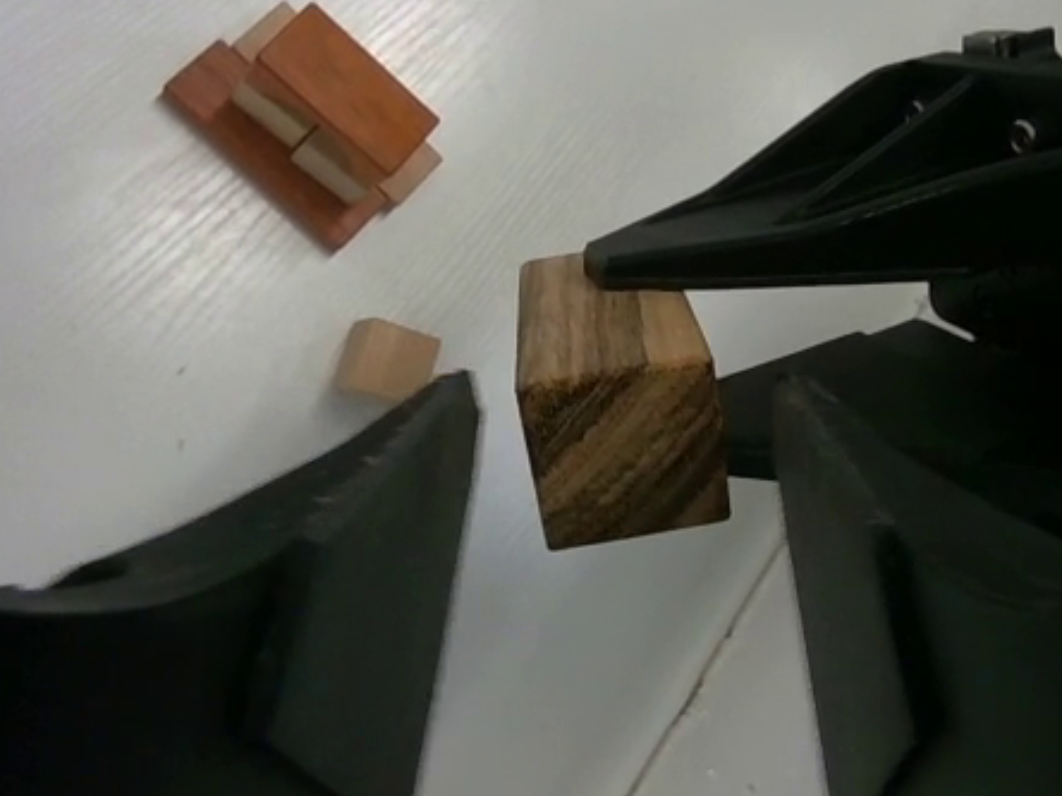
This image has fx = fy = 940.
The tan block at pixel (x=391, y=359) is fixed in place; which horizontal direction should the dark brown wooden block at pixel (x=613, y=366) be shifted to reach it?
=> left
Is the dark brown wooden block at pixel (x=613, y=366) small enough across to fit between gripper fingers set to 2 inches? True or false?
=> true
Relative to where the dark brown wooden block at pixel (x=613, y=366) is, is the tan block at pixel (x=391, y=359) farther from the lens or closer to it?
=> farther
